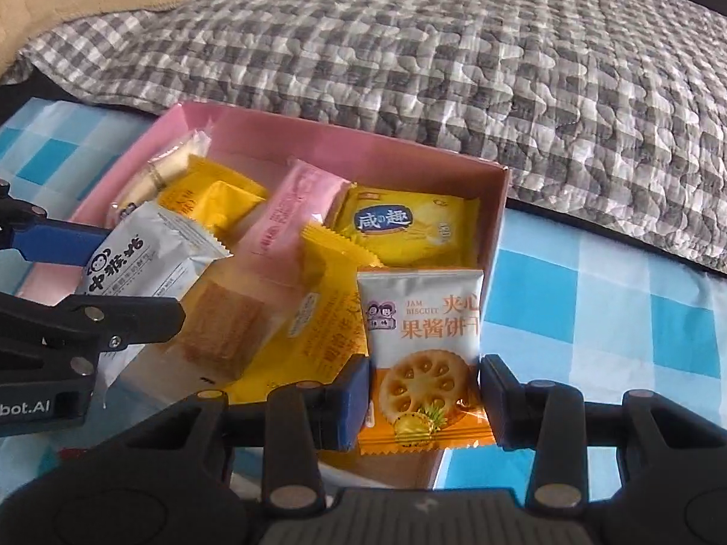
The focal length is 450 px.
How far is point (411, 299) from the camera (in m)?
0.15
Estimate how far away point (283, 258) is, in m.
0.23
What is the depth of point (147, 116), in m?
0.35
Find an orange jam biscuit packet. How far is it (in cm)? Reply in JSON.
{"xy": [423, 318], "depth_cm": 15.0}
